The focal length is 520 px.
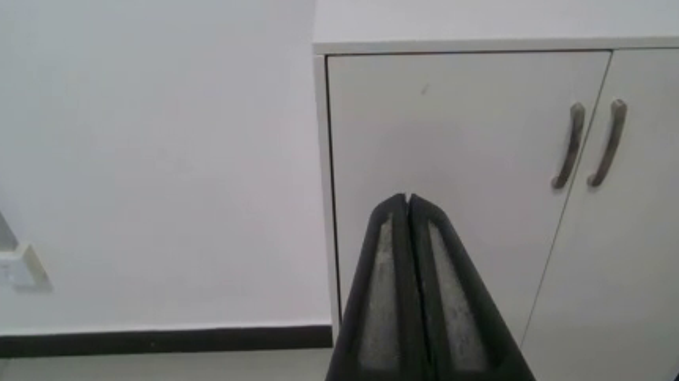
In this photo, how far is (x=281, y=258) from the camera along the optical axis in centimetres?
88.3

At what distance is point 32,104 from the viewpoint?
715 mm

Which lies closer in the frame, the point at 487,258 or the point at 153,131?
the point at 487,258

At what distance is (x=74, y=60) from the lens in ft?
2.233

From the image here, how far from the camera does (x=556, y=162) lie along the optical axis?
46.6cm

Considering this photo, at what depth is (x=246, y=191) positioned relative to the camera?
798mm

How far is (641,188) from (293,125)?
0.441m

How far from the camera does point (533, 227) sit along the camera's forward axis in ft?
1.682

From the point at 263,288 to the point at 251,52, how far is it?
43.3cm

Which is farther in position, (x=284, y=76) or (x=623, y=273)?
(x=284, y=76)

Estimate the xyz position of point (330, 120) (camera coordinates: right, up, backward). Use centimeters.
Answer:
(-0.7, 5.6, -42.8)

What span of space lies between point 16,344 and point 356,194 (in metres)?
0.879

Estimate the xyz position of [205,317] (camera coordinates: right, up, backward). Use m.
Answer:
(-0.252, -0.239, -0.968)

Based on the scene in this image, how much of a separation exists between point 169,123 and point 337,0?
0.354 m

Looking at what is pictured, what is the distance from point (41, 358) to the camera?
1026 millimetres

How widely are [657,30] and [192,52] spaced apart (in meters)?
0.513

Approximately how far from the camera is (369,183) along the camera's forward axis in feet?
1.538

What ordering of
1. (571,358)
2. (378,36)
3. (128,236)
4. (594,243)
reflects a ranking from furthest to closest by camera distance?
(128,236) → (571,358) → (594,243) → (378,36)

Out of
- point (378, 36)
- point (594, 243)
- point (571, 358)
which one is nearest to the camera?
point (378, 36)

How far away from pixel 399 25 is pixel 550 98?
139 mm

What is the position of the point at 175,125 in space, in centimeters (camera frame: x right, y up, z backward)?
(-22.4, 8.9, -73.2)

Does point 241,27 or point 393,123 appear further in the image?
point 241,27

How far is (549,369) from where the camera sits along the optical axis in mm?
664
